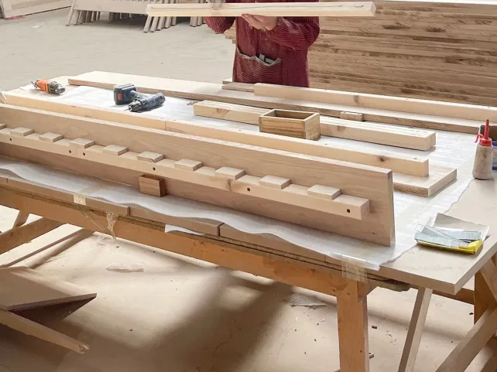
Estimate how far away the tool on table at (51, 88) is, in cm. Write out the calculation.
Endpoints: (33, 83), (65, 90)
True size ≈ 14.9 cm
Size in the image = sqrt((65 - 33)^2 + (90 - 83)^2) = 33 px
Focal length ≈ 730 px
Depth = focal length * true size / size in the image = 730 * 14.9 / 33 = 329.6 cm
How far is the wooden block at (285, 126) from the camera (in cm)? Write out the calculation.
Endpoints: (258, 122), (320, 126)
True size ≈ 21.1 cm
Size in the image = sqrt((320 - 258)^2 + (126 - 122)^2) = 62 px
Depth = focal length * true size / size in the image = 730 * 21.1 / 62 = 248.4 cm
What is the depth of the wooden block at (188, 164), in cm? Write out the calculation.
Endpoints: (174, 163), (203, 167)
True size ≈ 8.4 cm
Size in the image = sqrt((203 - 174)^2 + (167 - 163)^2) = 29 px
Depth = focal length * true size / size in the image = 730 * 8.4 / 29 = 211.4 cm
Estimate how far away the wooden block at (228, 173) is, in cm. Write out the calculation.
Endpoints: (215, 170), (243, 175)
True size ≈ 8.3 cm
Size in the image = sqrt((243 - 215)^2 + (175 - 170)^2) = 28 px
Depth = focal length * true size / size in the image = 730 * 8.3 / 28 = 216.4 cm
